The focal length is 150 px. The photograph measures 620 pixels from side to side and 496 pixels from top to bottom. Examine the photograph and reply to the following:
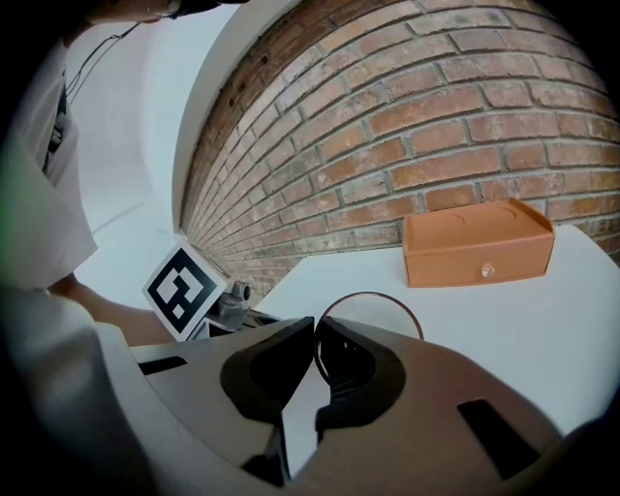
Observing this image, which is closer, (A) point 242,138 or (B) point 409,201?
(B) point 409,201

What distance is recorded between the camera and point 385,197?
297mm

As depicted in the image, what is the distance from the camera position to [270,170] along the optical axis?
0.42m

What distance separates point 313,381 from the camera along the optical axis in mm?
151

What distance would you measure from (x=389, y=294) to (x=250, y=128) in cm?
58.9

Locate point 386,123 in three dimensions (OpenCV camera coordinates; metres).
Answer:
(0.137, -0.239, 0.217)

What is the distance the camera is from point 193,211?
3.488ft

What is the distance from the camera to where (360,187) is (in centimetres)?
31.4

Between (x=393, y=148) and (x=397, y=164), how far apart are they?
32 millimetres

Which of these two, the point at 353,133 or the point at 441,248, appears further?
the point at 353,133

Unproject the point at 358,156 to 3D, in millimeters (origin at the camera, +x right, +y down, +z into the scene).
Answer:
(94, -194, 280)

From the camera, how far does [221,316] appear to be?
4.03 inches

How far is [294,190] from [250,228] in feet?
1.13

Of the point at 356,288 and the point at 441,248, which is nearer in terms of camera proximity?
the point at 441,248

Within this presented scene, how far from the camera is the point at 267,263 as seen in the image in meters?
0.73

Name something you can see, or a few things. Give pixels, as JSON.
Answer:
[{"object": "brick wall", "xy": [437, 127]}, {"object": "orange box", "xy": [476, 242]}]

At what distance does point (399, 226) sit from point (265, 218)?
18.27 inches

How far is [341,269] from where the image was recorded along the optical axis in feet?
1.19
